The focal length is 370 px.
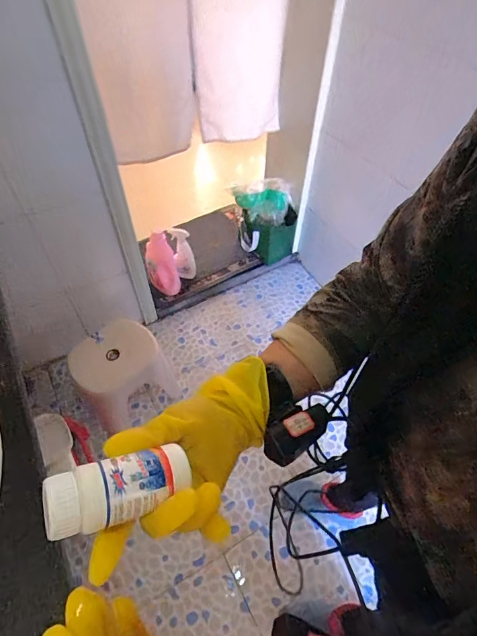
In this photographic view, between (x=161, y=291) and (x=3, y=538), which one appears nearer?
(x=3, y=538)

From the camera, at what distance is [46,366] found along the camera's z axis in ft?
4.556

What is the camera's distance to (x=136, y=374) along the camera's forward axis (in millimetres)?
1186

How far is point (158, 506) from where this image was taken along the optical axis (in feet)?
0.829

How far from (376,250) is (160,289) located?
50.13 inches

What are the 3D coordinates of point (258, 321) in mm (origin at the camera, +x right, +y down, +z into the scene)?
(83, 16, 1569)

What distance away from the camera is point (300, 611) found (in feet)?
3.203

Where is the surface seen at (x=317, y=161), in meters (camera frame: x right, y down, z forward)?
(0.296, -0.587, 1.404)

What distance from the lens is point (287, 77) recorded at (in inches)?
48.97

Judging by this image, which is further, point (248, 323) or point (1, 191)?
point (248, 323)

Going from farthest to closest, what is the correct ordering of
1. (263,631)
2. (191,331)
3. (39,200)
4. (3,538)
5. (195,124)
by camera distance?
(191,331) → (195,124) → (39,200) → (263,631) → (3,538)

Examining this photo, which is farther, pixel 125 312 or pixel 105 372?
pixel 125 312

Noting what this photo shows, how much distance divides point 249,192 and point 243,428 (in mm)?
1271

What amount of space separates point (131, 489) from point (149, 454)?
2.9 cm

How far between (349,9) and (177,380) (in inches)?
49.72

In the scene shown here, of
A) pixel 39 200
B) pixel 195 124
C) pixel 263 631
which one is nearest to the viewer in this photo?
pixel 263 631

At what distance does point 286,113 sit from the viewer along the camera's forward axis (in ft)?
4.486

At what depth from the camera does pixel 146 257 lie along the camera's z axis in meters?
1.475

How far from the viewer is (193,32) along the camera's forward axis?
1.083 metres

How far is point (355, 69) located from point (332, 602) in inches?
62.24

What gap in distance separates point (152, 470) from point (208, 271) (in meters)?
1.400

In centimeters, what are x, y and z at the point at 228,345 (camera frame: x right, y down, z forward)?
(-4.1, 11.0, 148.1)

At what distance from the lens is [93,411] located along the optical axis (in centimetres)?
129.3
